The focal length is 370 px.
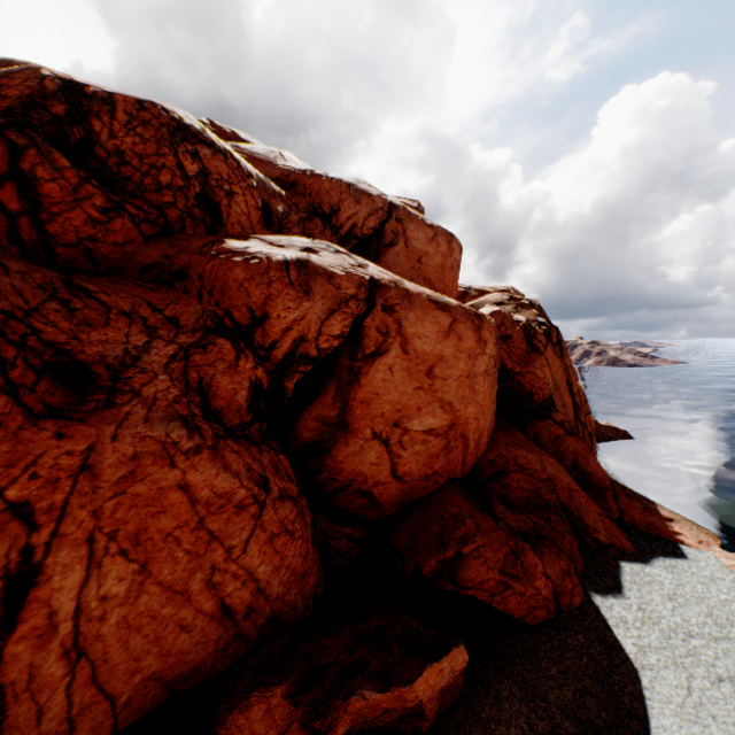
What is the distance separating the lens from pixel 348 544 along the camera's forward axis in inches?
583

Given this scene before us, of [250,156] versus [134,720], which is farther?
[250,156]

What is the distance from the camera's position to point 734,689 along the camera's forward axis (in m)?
11.2

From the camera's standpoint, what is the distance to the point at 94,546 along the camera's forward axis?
8734 millimetres

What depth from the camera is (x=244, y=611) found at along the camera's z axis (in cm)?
1067

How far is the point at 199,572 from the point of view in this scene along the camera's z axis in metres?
10.1

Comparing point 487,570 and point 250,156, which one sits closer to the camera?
point 487,570

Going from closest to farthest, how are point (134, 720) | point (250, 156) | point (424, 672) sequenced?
point (424, 672), point (134, 720), point (250, 156)

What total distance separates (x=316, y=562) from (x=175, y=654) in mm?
4505

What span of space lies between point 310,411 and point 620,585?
14412 mm

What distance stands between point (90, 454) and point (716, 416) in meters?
68.9

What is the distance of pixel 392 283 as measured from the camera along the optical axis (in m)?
17.8

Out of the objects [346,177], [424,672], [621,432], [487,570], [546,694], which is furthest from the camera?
[621,432]

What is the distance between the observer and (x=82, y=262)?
13812 millimetres

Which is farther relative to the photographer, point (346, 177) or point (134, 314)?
point (346, 177)

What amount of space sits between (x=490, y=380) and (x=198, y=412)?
14408 millimetres

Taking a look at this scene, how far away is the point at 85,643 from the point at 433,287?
95.0 ft

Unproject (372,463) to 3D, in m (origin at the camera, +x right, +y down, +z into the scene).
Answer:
(0.23, 4.30, 16.47)

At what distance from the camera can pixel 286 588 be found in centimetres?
1144

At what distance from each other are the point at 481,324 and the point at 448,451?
6997 mm

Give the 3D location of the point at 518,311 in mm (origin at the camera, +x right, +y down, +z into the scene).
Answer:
(12007, -4428, 29219)

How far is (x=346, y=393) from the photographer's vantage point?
53.4 ft

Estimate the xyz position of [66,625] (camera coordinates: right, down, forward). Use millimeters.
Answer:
(-6755, 5777, 8234)
